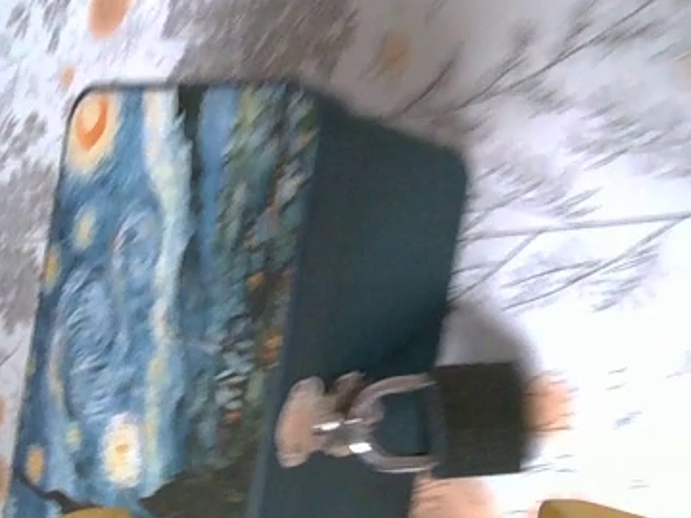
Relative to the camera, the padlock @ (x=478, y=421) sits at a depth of 209 mm.
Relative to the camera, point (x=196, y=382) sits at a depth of 205 mm.
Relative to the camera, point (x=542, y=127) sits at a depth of 227 mm.
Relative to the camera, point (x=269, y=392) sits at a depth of 187 mm.
